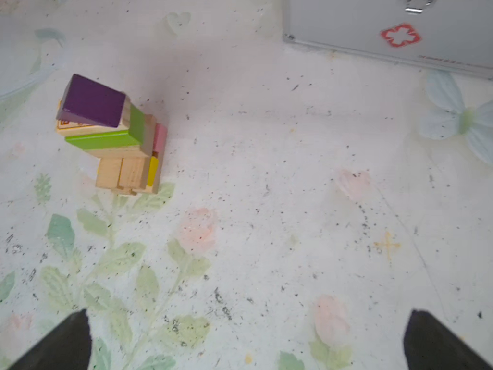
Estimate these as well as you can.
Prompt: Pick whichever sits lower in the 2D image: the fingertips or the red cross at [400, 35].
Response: The fingertips.

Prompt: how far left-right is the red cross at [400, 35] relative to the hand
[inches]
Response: Right 6.4 inches.

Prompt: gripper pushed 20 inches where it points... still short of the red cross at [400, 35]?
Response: No.

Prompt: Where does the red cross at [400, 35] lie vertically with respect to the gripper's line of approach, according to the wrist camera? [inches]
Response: Up 1.3 inches.

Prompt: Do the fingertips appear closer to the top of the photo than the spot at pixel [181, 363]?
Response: Yes.

